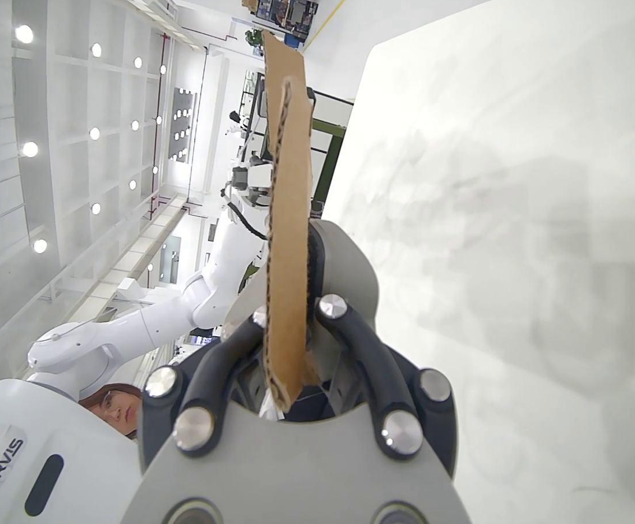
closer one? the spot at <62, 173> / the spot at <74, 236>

The spot at <62, 173>

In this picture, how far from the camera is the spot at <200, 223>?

5.79 m

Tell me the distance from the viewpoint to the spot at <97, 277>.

5.30 m

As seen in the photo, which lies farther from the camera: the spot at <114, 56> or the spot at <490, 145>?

The spot at <114, 56>

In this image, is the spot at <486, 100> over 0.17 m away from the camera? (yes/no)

Yes

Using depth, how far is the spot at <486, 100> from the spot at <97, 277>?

6.86 m

